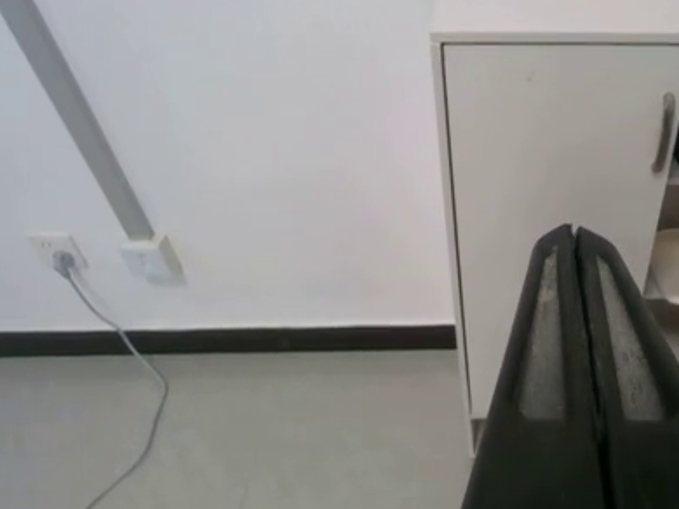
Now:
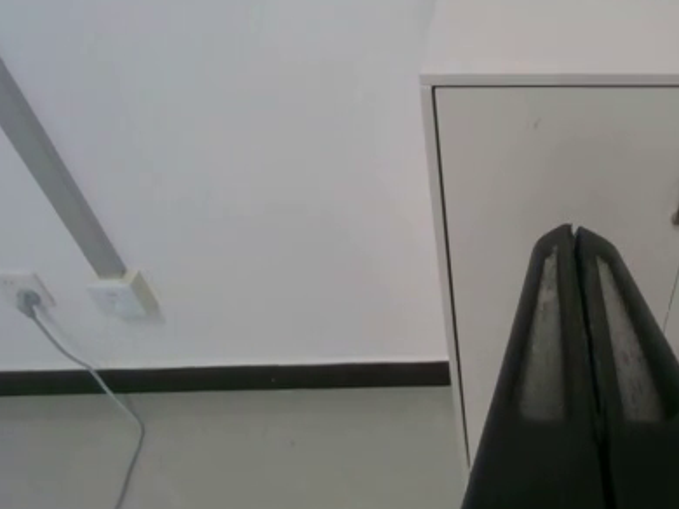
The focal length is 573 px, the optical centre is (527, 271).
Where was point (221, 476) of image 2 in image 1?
[240, 428]
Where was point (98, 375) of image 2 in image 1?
[126, 336]
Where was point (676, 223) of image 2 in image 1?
[655, 172]
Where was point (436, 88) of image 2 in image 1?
[444, 44]
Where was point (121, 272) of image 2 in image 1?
[149, 235]
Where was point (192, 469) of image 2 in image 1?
[213, 422]
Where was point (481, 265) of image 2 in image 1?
[482, 211]
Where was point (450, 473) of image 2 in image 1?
[453, 426]
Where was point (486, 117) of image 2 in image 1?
[487, 72]
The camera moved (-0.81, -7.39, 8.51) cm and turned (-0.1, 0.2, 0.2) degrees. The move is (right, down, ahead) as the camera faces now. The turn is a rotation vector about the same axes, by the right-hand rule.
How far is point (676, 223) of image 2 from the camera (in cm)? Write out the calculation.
Match in image 1: (655, 172)
Lens distortion: small
Corrected for the turn = (655, 172) rotated by (0.1, -0.2, -0.2) degrees = (653, 171)
Parallax in y = 171 − 223 = -52 px
Pixels from centre = 171 − 271 = -100 px
Depth = (focal length × move down − pixels from centre × move ahead) ÷ parallax = (573 × (-7.39) − (-100) × 8.51) ÷ (-52) = (-4234.47 − (-851)) ÷ (-52) = -3383.47 ÷ (-52) = 65.1 cm
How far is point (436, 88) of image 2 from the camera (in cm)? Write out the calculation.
Match in image 1: (444, 44)
Lens distortion: small
Corrected for the turn = (444, 44) rotated by (0.1, -0.2, -0.2) degrees = (441, 43)
Parallax in y = 43 − 88 = -45 px
Pixels from centre = 43 − 271 = -228 px
Depth = (focal length × move down − pixels from centre × move ahead) ÷ parallax = (573 × (-7.39) − (-228) × 8.51) ÷ (-45) = (-4234.47 − (-1940.28)) ÷ (-45) = -2294.19 ÷ (-45) = 51.0 cm
